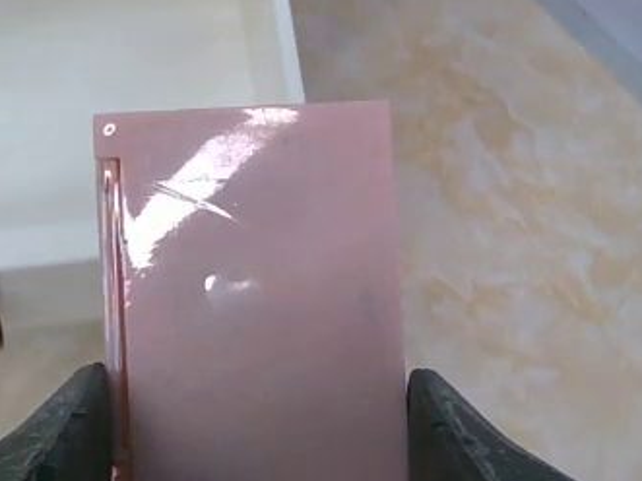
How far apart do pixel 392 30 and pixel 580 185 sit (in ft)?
0.45

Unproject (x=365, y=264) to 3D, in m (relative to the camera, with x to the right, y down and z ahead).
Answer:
(0.007, 0.004, 0.143)

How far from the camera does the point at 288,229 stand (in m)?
0.14

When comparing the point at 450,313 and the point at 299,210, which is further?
the point at 450,313

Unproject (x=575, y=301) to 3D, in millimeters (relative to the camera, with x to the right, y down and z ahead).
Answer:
(131, 32, 437)

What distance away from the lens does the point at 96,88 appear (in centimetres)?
34.1

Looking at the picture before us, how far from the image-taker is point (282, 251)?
14.2cm

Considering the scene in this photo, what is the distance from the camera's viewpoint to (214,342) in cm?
13.9

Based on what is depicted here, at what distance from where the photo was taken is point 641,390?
425 millimetres

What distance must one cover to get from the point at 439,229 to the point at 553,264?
6.3 centimetres

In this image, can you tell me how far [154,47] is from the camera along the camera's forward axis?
351mm

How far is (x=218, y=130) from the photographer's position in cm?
14.3

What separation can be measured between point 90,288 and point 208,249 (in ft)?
0.49

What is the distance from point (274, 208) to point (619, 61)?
1.408 ft

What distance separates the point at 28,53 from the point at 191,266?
9.41 inches

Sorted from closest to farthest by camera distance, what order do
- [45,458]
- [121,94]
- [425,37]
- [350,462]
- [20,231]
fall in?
[45,458]
[350,462]
[20,231]
[121,94]
[425,37]

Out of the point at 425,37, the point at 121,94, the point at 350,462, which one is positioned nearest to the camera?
the point at 350,462

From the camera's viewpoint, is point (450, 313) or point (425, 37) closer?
point (450, 313)

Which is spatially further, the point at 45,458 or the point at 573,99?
the point at 573,99

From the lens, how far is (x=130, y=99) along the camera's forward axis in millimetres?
341

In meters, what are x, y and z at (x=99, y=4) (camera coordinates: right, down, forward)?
(-0.094, -0.099, 0.354)

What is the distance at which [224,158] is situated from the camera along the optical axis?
14.3 cm

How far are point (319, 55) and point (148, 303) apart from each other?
34.7 centimetres
